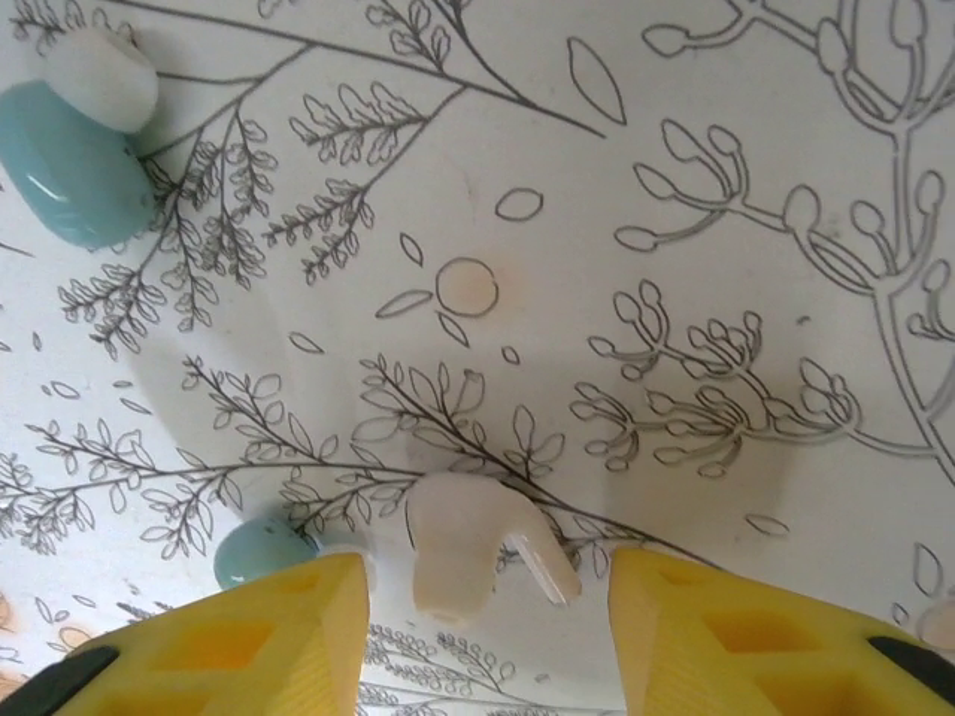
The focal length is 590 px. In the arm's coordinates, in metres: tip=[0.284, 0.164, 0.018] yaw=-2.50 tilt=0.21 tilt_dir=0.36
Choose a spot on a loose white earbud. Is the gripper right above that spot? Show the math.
Loose white earbud: pixel (460, 549)
Where the gripper would land: (489, 579)
Offset right in the picture ≈ -0.004 m
Offset up in the picture ≈ 0.006 m
Picture right, in the arm's axes = (cos(yaw), sin(yaw)) = (cos(-2.50), sin(-2.50)) = (-0.801, -0.598)
Picture up, in the arm's axes = (-sin(yaw), cos(yaw)) = (0.598, -0.801)
Move = offset right × picture right + offset up × picture up = -0.004 × (-0.801, -0.598) + 0.006 × (0.598, -0.801) = (0.007, -0.002) m
New position = tip + move = (0.284, 0.164) + (0.007, -0.002) = (0.291, 0.162) m
Distance to move = √(0.007² + (-0.002)²) = 0.007 m
Lined up (within 0.02 m)? 0.007 < 0.02, so yes
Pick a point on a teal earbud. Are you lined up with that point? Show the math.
Teal earbud: pixel (258, 549)
Where the gripper would land: (489, 579)
Offset right in the picture ≈ -0.040 m
Offset up in the picture ≈ 0.001 m
Picture right, in the arm's axes = (cos(yaw), sin(yaw)) = (cos(-2.50), sin(-2.50)) = (-0.801, -0.598)
Picture up, in the arm's axes = (-sin(yaw), cos(yaw)) = (0.598, -0.801)
Move = offset right × picture right + offset up × picture up = -0.040 × (-0.801, -0.598) + 0.001 × (0.598, -0.801) = (0.033, 0.023) m
New position = tip + move = (0.284, 0.164) + (0.033, 0.023) = (0.317, 0.187) m
Distance to move = √(0.033² + 0.023²) = 0.040 m
Lined up (within 0.02 m)? 0.040 ≥ 0.02, so no
